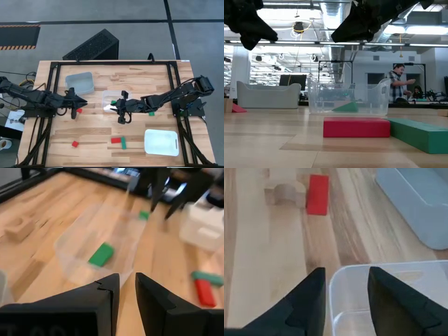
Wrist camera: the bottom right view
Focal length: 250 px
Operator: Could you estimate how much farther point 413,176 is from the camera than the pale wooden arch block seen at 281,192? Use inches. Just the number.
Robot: 3.3
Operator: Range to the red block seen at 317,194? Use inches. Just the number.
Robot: 14.2
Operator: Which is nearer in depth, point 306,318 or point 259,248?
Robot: point 306,318
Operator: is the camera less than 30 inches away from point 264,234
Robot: yes
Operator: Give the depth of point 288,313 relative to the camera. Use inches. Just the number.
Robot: 2.6
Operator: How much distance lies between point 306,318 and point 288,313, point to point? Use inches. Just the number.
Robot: 0.2
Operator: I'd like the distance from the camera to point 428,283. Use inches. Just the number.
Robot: 12.2
